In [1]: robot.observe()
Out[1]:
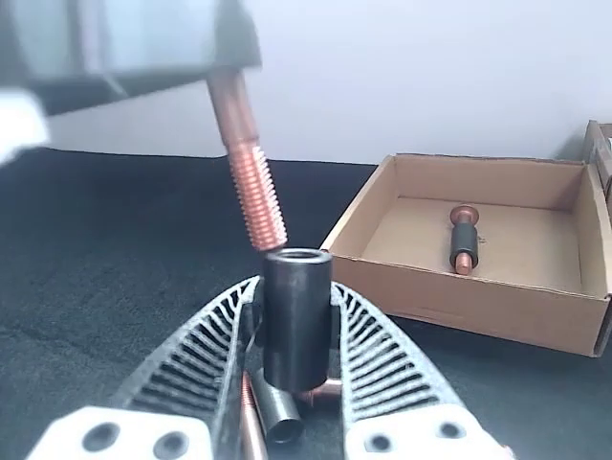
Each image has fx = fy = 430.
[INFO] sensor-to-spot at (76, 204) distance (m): 0.539
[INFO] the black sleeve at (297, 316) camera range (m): 0.119
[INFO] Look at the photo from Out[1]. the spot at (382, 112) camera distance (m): 0.457
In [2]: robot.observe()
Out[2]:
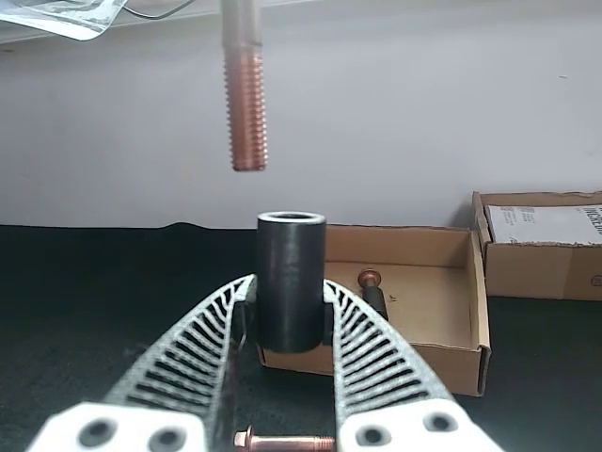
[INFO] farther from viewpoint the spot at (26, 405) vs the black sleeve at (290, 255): spot at (26, 405)
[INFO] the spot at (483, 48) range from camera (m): 0.394
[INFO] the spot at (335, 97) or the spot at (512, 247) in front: spot at (512, 247)
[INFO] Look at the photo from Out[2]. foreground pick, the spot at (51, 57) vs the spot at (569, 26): spot at (569, 26)
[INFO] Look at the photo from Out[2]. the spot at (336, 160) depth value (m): 0.481
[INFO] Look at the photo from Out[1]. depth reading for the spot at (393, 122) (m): 0.458
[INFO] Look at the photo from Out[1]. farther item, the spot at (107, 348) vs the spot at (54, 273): spot at (54, 273)
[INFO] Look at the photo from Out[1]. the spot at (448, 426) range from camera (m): 0.078
